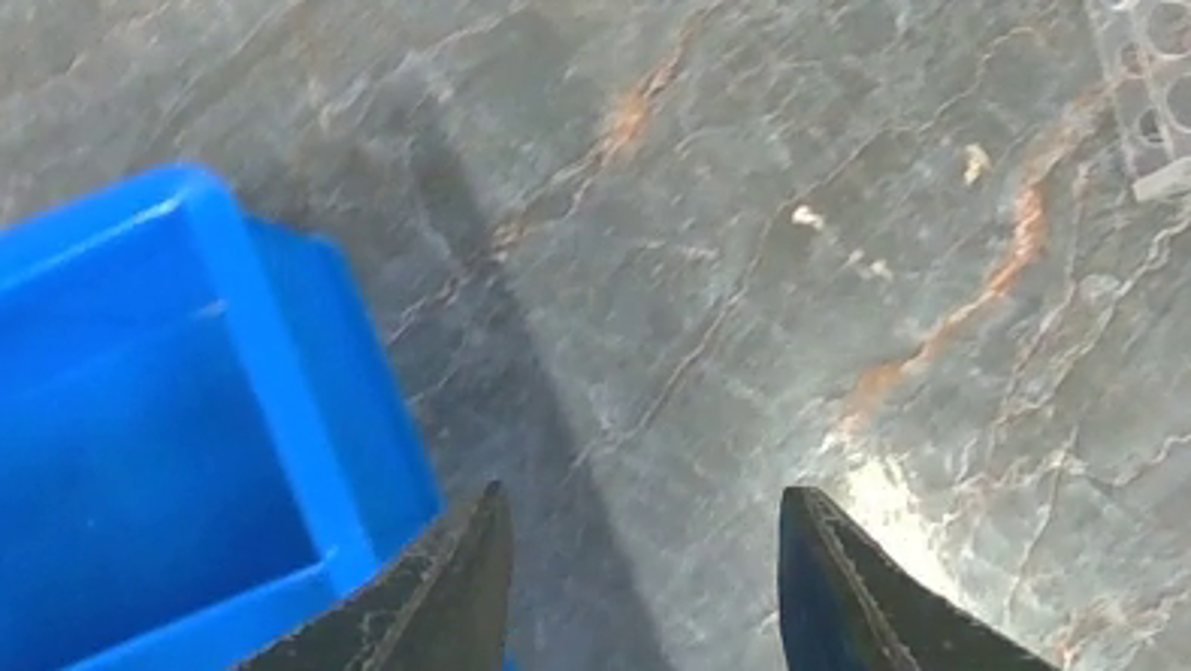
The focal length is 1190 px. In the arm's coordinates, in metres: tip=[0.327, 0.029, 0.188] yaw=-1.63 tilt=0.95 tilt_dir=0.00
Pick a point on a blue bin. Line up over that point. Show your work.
Blue bin: at (49, 479)
Spot straight below the gripper: (708, 473)
Offset right in the picture ≈ -0.185 m
Offset up in the picture ≈ -0.001 m
Picture right, in the arm's axes = (cos(yaw), sin(yaw)) = (cos(-1.63), sin(-1.63)) = (-0.059, -0.998)
Picture up, in the arm's axes = (-sin(yaw), cos(yaw)) = (0.998, -0.059)
Move = offset right · picture right + offset up · picture up = -0.185 · (-0.059, -0.998) + (-0.001) · (0.998, -0.059) = (0.010, 0.185) m
Target = tip + move = (0.327, 0.029) + (0.010, 0.185) = (0.337, 0.214) m
Distance to move = √(0.010² + 0.185²) = 0.185 m
Lined up to begin with (within 0.02 m)? 0.185 ≥ 0.02, so no
